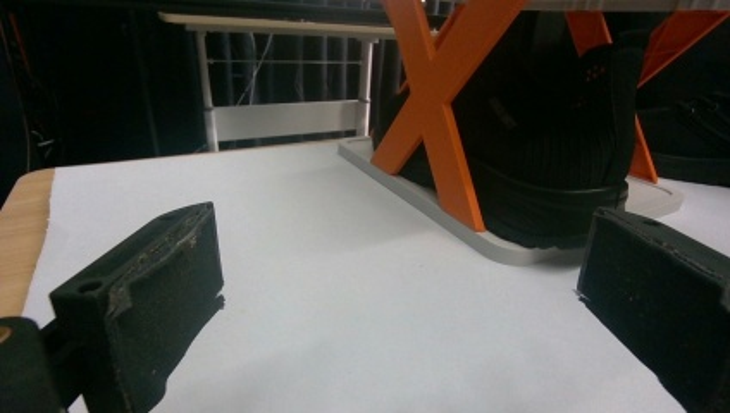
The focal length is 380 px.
| camera range to the orange cross-shaped brace located at (443, 110) (centimetres) | 26.1 |
| camera range to the spot at (264, 326) (centimetres) | 17.8 |
| camera range to the spot at (83, 184) (centimetres) | 30.8 |
| camera range to the spot at (450, 253) (centimetres) | 24.7 |
| camera range to the spot at (391, 310) (centimetres) | 19.4 |
| camera range to the spot at (417, 307) (centimetres) | 19.7 |
